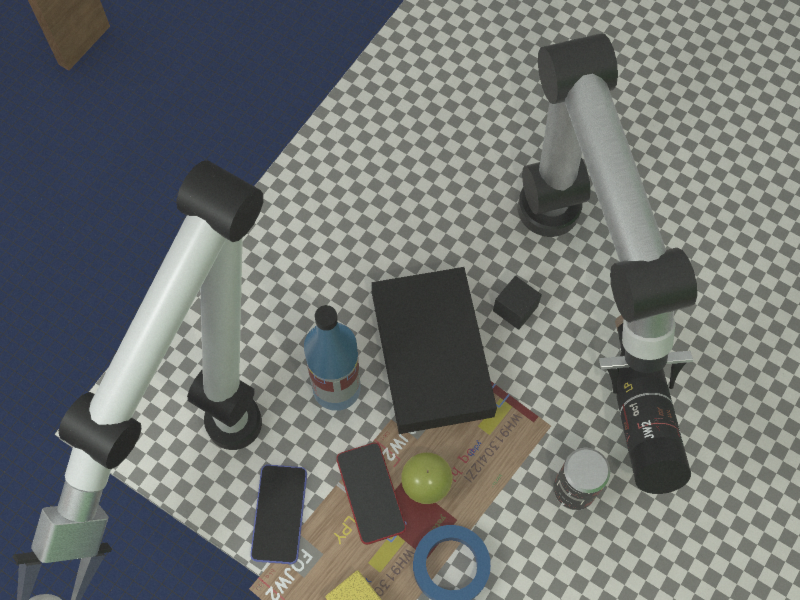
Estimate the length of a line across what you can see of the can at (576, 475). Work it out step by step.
Real span ≈ 6.2 cm
Edge pixels: (562, 467), (601, 490)
Span in the image = √((601 - 562)² + (490 - 467)²) = 45 px
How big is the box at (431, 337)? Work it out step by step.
Real span ≈ 24.8 cm
Edge pixels: (419, 274), (448, 425)
Span in the image = √((448 - 419)² + (425 - 274)²) = 154 px
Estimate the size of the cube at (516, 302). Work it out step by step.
Real span ≈ 6.8 cm
Edge pixels: (504, 319), (529, 286)
Span in the image = √((529 - 504)² + (319 - 286)²) = 41 px
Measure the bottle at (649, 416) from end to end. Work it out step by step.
Real span ≈ 17.6 cm
Edge pixels: (639, 372), (666, 492)
Span in the image = √((666 - 639)² + (492 - 372)²) = 123 px
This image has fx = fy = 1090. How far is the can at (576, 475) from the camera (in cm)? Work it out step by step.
Distance = focal length · real span / span in the image = 1090 · 6.2 / 45 = 150.2 cm
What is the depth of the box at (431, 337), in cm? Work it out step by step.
Distance = focal length · real span / span in the image = 1090 · 24.8 / 154 = 175.5 cm
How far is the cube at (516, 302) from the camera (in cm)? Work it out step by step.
Distance = focal length · real span / span in the image = 1090 · 6.8 / 41 = 180.8 cm
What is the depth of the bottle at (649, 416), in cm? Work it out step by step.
Distance = focal length · real span / span in the image = 1090 · 17.6 / 123 = 156.0 cm
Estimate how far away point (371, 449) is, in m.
1.673
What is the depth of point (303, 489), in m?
1.648
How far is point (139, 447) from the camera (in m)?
1.682
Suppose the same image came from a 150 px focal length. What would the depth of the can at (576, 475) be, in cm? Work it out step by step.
Distance = focal length · real span / span in the image = 150 · 6.2 / 45 = 20.7 cm
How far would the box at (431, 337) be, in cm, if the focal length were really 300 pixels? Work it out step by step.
Distance = focal length · real span / span in the image = 300 · 24.8 / 154 = 48.3 cm
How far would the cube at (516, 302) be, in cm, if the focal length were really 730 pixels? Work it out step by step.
Distance = focal length · real span / span in the image = 730 · 6.8 / 41 = 121.1 cm
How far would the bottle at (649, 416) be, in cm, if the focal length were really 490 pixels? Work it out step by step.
Distance = focal length · real span / span in the image = 490 · 17.6 / 123 = 70.1 cm
